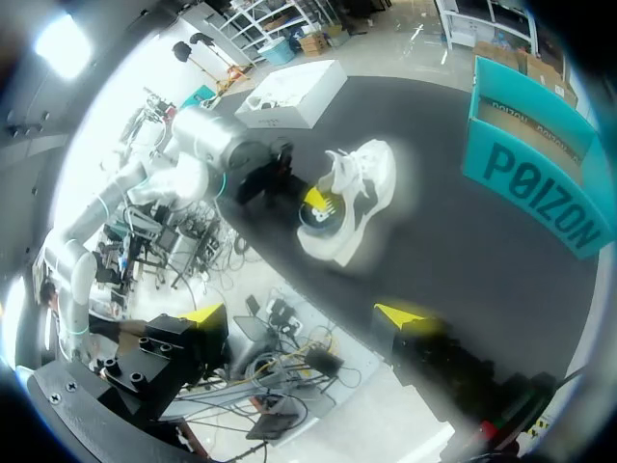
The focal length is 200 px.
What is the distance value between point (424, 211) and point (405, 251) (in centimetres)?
8.8

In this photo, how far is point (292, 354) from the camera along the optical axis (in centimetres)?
100.1

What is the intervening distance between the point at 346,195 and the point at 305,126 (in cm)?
38.6

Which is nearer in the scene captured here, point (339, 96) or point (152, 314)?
point (339, 96)

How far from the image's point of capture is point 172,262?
177.5 cm

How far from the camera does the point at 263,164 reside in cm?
31.3

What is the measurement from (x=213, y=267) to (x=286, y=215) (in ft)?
5.187

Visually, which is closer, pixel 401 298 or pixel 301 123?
pixel 401 298

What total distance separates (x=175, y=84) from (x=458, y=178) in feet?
16.044

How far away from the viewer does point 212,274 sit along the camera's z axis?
5.933 feet

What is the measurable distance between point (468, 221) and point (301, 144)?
494mm

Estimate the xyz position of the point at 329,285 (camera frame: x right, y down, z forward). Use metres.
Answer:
(0.056, 0.106, 0.403)

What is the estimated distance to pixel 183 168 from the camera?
1.185ft

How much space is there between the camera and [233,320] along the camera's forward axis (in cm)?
106.7

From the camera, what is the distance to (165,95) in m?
2.730

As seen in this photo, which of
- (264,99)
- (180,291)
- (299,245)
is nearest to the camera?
(299,245)

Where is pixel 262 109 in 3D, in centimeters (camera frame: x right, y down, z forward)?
(-13.3, -42.5, 59.5)

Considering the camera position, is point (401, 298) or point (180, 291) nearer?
point (401, 298)

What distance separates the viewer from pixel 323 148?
52.6 centimetres

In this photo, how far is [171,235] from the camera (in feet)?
5.730

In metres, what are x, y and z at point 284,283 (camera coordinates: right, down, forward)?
(-0.104, 0.303, 1.235)

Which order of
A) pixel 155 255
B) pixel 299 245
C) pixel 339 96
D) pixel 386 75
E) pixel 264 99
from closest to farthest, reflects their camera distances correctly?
pixel 299 245 < pixel 339 96 < pixel 264 99 < pixel 386 75 < pixel 155 255

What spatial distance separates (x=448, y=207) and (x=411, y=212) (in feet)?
0.266
